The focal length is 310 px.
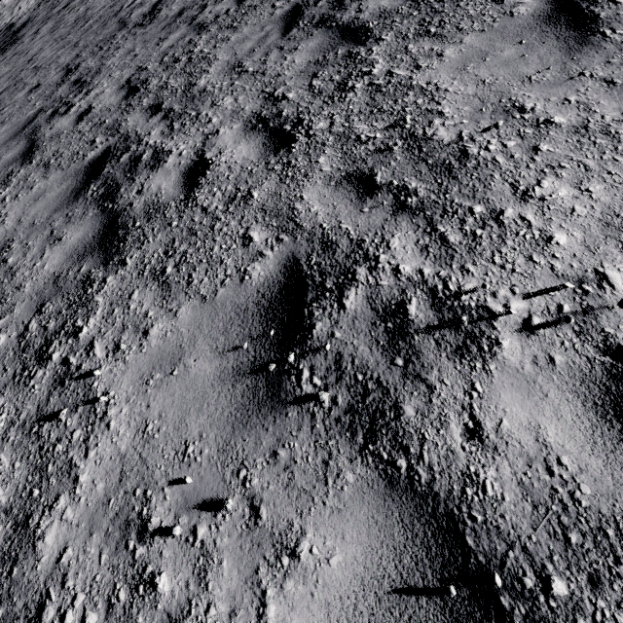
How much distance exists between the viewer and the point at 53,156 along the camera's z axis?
510 cm

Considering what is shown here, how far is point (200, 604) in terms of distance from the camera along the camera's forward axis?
154cm

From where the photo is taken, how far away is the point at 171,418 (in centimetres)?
207

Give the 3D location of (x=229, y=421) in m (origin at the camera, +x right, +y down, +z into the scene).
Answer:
(-0.52, 0.69, 1.96)

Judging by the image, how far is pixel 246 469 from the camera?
1792 mm

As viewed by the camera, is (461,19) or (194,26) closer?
(461,19)

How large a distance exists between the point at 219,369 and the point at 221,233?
1.36m

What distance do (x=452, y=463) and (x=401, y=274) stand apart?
1.19 metres

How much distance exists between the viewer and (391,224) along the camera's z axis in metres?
2.39

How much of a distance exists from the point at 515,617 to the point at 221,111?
5295mm

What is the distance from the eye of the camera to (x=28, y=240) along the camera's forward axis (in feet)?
12.7

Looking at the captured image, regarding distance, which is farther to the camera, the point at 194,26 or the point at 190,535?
the point at 194,26

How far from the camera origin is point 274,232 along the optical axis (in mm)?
2705

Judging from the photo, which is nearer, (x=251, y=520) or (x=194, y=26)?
(x=251, y=520)

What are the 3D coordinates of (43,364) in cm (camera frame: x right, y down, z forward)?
(-231, 46, 268)

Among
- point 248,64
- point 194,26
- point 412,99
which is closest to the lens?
point 412,99

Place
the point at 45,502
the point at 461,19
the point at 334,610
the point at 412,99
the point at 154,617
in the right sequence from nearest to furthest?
the point at 334,610 → the point at 154,617 → the point at 45,502 → the point at 412,99 → the point at 461,19

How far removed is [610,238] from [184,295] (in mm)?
3015

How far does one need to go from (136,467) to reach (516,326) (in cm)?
246

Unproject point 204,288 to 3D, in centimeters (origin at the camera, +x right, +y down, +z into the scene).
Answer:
(-89, -19, 260)

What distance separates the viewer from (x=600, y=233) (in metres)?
1.95

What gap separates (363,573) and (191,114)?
17.5 feet

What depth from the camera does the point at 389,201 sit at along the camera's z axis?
2.52 metres
